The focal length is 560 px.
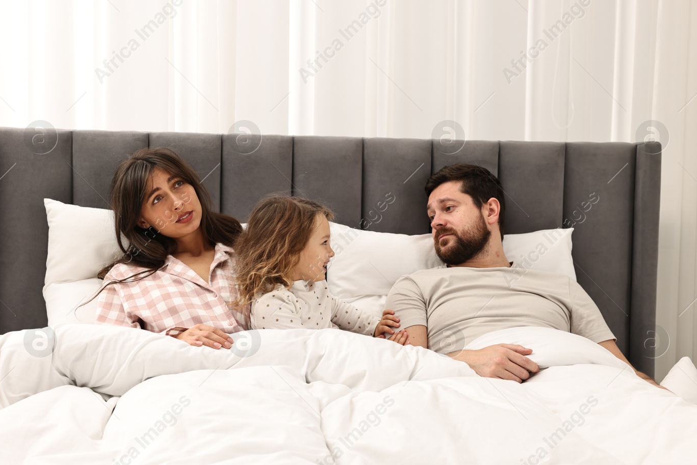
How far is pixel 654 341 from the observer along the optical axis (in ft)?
5.96

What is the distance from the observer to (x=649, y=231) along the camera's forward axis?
1818 millimetres

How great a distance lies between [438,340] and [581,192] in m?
0.78

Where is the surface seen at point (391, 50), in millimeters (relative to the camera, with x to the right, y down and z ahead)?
(151, -643, 1977)

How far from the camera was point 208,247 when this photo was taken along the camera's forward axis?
1560mm

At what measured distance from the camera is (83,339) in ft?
3.40

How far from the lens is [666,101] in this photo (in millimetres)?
2094

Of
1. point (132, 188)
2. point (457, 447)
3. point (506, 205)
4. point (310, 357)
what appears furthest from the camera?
point (506, 205)

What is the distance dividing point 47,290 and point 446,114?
142 cm

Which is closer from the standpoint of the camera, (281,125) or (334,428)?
(334,428)

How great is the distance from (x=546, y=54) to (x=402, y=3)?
0.57 m

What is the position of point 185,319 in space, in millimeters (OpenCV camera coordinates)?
(-388, 209, 1324)

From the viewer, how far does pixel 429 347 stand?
1475 millimetres

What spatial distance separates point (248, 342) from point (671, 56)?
75.4 inches

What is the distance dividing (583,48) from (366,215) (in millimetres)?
1067

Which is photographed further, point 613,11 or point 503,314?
point 613,11

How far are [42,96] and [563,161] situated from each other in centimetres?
174

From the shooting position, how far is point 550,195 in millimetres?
1818

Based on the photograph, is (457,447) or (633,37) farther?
(633,37)

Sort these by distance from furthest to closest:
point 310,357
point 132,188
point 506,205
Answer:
point 506,205 → point 132,188 → point 310,357

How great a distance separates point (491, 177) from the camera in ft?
5.72

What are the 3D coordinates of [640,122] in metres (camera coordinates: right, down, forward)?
(1.11, -0.42, 2.11)

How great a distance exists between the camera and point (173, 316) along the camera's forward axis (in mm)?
1328
